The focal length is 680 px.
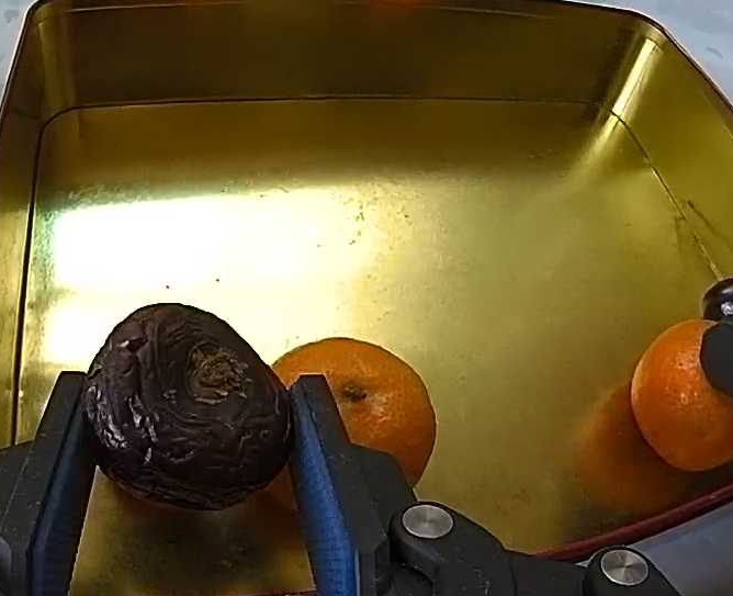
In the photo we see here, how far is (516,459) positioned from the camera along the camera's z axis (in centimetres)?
17.7

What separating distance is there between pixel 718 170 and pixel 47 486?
0.776 feet

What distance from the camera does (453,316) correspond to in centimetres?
19.9

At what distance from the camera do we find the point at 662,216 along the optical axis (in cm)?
24.8

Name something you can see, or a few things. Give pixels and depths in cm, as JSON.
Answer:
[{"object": "wrinkled dark fruit", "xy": [185, 407], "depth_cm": 10.0}, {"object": "gold tin", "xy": [351, 45], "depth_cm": 22.5}]

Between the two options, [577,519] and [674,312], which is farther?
[674,312]

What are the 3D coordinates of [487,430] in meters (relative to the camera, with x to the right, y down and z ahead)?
(0.034, 0.036, 0.180)

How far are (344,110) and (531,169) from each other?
7.4 centimetres

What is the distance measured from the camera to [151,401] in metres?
0.098

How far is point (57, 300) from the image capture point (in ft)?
0.561

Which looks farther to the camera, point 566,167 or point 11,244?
point 566,167

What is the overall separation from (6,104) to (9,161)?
0.014m

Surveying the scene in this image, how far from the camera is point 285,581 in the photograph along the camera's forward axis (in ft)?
0.476

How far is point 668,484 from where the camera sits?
18.2 centimetres

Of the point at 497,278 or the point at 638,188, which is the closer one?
the point at 497,278

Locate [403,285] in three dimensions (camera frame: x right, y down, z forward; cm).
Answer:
(1.1, -0.3, 20.1)

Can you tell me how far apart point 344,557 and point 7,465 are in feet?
0.161

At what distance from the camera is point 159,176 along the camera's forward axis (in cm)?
20.4
